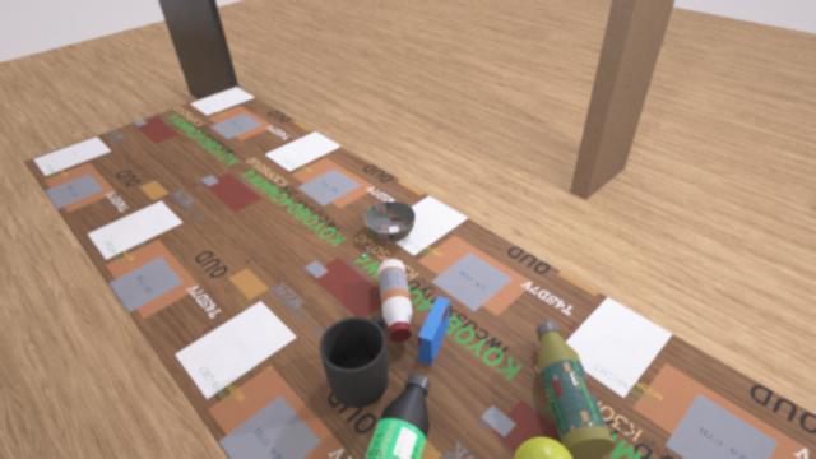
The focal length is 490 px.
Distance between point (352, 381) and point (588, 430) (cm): 27.1
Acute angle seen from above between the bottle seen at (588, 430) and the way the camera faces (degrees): 2
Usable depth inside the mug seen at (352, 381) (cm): 7.7
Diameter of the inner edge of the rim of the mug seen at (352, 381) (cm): 7.4
